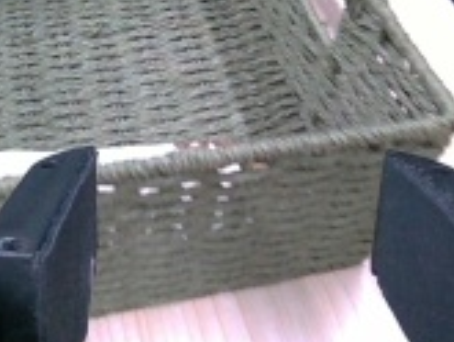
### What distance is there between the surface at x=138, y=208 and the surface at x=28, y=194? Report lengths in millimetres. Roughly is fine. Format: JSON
{"answer_mm": 134}

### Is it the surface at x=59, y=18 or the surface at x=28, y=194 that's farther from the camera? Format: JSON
{"answer": "surface at x=59, y=18"}

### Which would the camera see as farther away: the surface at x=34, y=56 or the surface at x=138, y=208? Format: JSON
{"answer": "surface at x=34, y=56"}

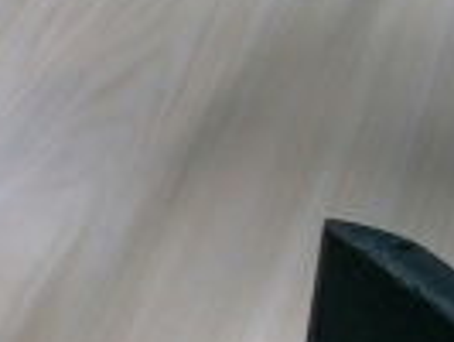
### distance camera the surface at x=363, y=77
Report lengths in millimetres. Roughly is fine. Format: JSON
{"answer_mm": 423}

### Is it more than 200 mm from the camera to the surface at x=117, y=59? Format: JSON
{"answer": true}

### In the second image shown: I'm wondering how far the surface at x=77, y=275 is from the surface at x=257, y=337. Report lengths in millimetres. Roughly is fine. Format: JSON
{"answer_mm": 76}

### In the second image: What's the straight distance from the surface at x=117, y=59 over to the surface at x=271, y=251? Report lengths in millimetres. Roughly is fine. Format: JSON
{"answer_mm": 128}

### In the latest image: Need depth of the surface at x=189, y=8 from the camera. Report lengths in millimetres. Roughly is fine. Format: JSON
{"answer_mm": 425}

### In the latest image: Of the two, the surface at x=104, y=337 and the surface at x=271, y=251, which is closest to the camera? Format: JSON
{"answer": "surface at x=104, y=337"}

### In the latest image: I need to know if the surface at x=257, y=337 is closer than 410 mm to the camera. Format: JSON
{"answer": true}

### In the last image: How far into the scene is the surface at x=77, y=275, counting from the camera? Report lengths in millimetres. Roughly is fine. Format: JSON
{"answer_mm": 296}

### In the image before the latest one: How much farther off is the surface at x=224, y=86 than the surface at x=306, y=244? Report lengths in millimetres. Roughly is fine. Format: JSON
{"answer_mm": 104}

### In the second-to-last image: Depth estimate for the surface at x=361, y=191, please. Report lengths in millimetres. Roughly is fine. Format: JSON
{"answer_mm": 251}

